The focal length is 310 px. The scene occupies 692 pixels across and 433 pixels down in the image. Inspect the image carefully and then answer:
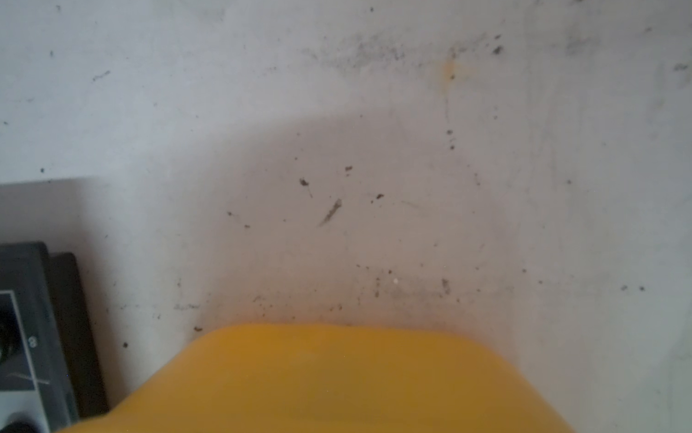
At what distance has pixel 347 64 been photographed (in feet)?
0.344

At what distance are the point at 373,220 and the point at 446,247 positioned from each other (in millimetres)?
28

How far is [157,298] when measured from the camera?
0.120 metres

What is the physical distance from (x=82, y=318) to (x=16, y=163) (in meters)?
0.061

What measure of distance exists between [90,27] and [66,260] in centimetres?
7.9

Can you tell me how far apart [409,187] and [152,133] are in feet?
0.312

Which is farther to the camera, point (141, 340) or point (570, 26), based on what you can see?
point (141, 340)

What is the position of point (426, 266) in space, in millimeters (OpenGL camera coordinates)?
(29, -17, -114)

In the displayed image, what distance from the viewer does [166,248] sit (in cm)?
11.7

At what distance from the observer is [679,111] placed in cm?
10.4

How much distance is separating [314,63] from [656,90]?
0.364ft

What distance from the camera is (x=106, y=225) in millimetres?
116

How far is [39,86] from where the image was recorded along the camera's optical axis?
10.9 cm

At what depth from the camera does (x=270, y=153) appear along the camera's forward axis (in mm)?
110

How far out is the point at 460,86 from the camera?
0.105 meters

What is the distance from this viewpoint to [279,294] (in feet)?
0.388

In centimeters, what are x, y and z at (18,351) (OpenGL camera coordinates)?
(-11.6, -4.4, -10.4)

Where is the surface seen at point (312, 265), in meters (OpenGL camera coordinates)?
(-0.013, -0.017, -0.116)

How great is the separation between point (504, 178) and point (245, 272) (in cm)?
9.9
